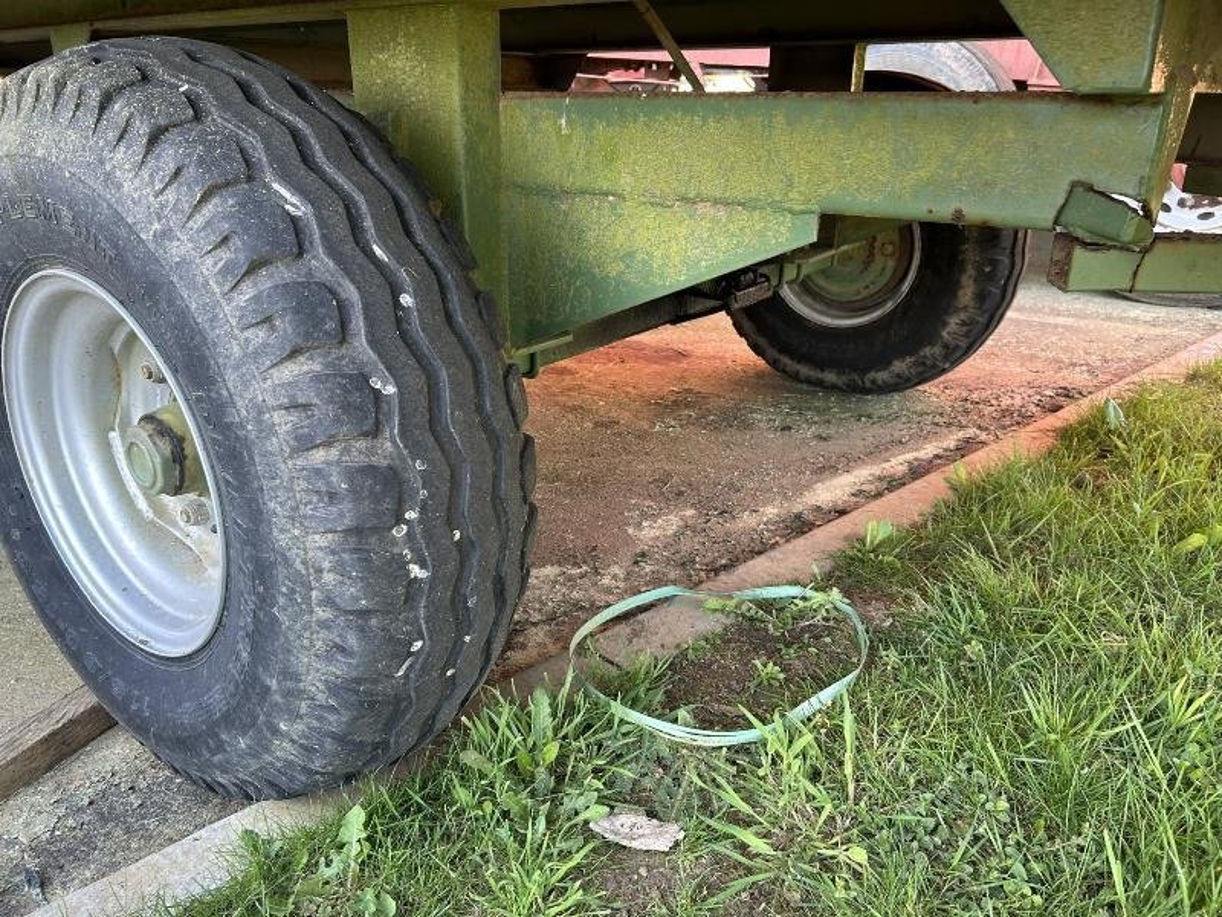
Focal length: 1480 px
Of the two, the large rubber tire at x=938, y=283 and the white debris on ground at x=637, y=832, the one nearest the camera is the white debris on ground.
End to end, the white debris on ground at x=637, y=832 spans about 11 centimetres.
